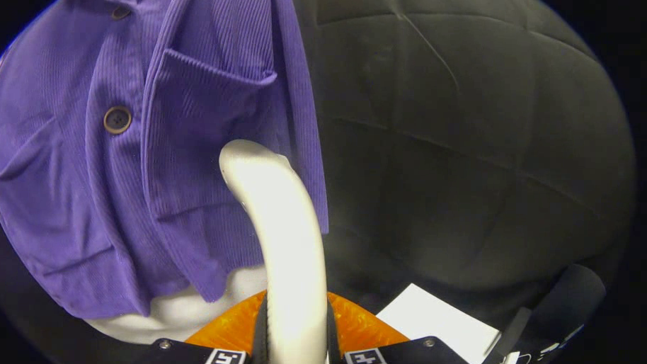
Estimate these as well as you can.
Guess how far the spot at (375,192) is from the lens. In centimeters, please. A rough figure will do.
approx. 64 cm
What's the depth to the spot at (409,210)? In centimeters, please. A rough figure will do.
approx. 57 cm
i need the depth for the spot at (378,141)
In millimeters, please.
approx. 589 mm
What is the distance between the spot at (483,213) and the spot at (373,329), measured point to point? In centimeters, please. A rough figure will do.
approx. 47 cm
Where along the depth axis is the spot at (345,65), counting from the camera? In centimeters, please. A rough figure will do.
approx. 59 cm
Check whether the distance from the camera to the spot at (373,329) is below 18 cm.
yep
